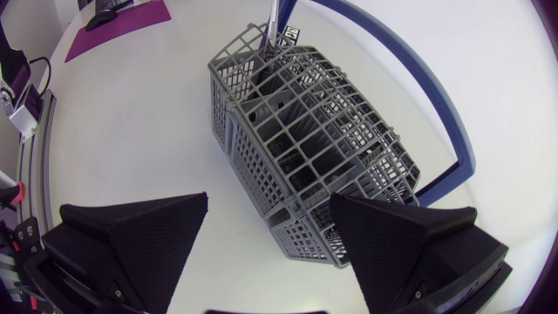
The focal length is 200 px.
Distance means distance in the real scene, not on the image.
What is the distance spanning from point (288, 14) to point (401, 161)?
18.4cm

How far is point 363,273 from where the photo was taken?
7.0cm

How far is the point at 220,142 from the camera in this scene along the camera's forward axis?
0.263 metres

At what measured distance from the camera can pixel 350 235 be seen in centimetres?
8.7

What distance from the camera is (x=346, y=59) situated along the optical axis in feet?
1.588

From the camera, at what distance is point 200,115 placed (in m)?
0.290

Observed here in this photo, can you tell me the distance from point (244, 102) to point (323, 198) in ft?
0.333

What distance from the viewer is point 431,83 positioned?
0.259 feet

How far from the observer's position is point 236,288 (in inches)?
7.30

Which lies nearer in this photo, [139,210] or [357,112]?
[139,210]

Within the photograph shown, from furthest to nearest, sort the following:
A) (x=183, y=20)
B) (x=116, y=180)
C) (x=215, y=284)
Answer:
(x=183, y=20), (x=116, y=180), (x=215, y=284)

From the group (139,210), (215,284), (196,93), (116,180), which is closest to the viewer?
(139,210)

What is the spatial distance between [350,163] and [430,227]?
12.2cm

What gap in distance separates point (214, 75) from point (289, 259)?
223 millimetres

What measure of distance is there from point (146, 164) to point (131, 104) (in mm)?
123

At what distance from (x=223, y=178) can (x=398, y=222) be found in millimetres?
223

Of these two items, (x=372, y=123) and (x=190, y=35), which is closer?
(x=372, y=123)

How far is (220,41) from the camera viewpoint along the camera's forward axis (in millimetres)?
399

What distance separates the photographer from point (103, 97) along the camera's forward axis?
26.2cm

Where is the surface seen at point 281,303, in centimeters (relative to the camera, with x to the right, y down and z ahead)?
(1.2, 18.8, 18.5)

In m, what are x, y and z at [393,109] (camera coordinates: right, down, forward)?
(0.309, -0.095, 0.426)

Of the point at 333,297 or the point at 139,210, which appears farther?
the point at 333,297

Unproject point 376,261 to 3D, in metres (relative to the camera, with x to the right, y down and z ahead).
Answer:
(0.043, 0.046, 0.063)
